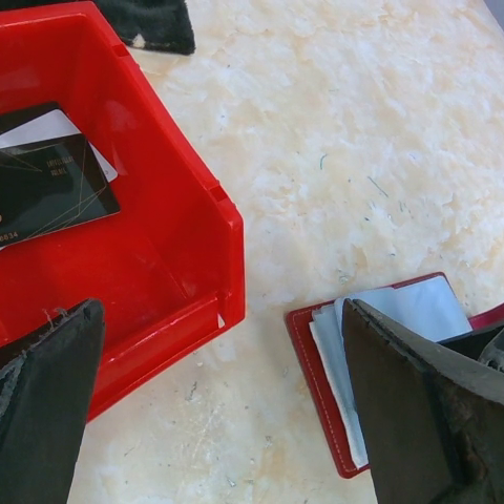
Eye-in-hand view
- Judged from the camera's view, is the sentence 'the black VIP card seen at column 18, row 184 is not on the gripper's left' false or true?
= false
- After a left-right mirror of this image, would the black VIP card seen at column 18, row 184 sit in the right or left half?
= right
